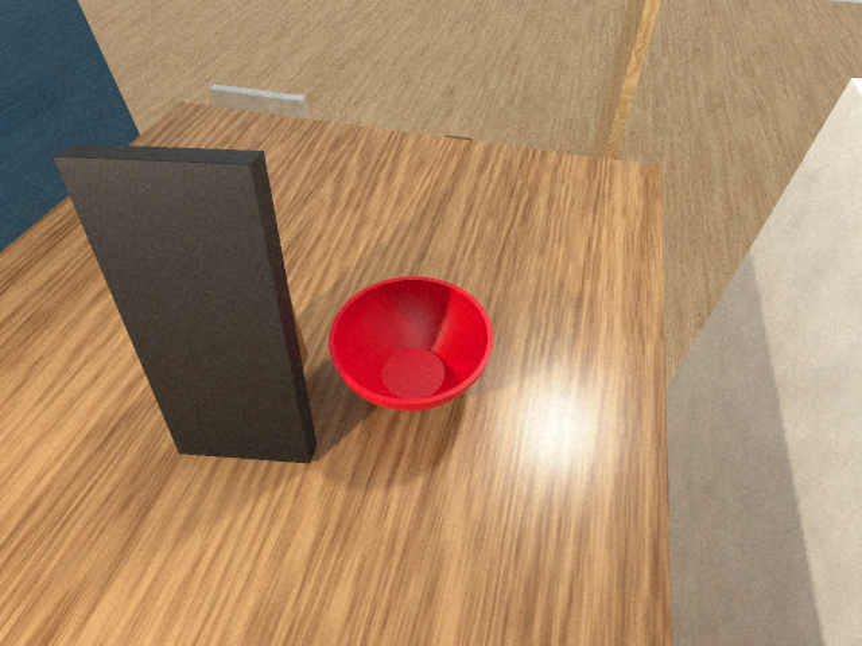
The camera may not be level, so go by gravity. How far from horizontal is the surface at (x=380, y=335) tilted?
50°
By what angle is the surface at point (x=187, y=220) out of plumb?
13°
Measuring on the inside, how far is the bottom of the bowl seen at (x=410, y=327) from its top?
56 mm
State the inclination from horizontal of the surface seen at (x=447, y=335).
50°
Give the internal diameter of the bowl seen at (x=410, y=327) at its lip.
128 mm
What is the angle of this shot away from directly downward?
41°
